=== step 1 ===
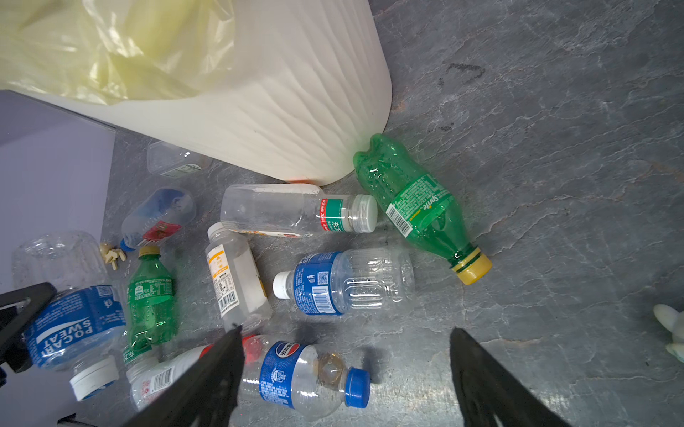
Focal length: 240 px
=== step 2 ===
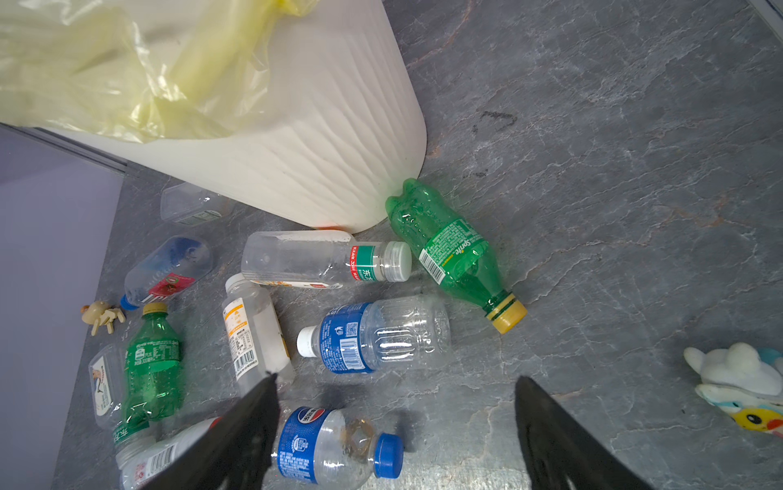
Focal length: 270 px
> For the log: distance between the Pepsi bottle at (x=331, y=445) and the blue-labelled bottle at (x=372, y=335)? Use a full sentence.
The Euclidean distance from the Pepsi bottle at (x=331, y=445) to the blue-labelled bottle at (x=372, y=335) measures 10.5 centimetres.
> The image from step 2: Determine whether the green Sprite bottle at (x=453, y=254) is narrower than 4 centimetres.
no
